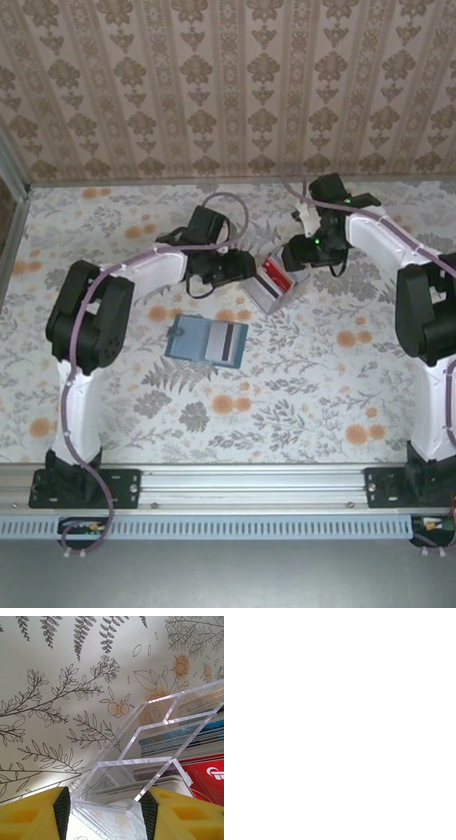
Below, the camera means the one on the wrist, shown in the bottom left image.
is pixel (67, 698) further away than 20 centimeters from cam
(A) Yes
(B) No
(B)
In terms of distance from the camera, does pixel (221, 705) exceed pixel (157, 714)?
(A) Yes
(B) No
(B)
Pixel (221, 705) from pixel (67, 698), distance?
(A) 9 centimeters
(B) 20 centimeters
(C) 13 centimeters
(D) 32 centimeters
(A)
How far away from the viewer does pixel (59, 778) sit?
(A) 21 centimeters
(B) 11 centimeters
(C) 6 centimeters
(B)
